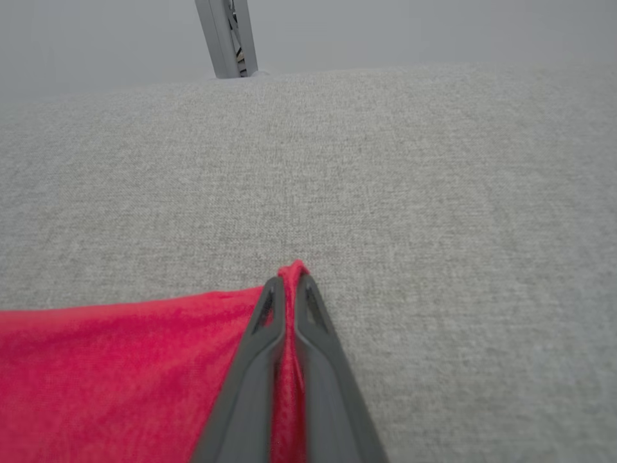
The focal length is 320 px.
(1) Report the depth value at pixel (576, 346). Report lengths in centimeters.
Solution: 9.2 centimeters
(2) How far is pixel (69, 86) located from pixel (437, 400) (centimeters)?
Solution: 60.8 centimeters
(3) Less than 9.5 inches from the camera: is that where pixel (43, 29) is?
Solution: nope
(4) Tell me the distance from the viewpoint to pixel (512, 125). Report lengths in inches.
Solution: 6.3 inches
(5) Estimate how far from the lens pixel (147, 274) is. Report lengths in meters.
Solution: 0.105 meters
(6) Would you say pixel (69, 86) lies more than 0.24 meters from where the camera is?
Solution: yep
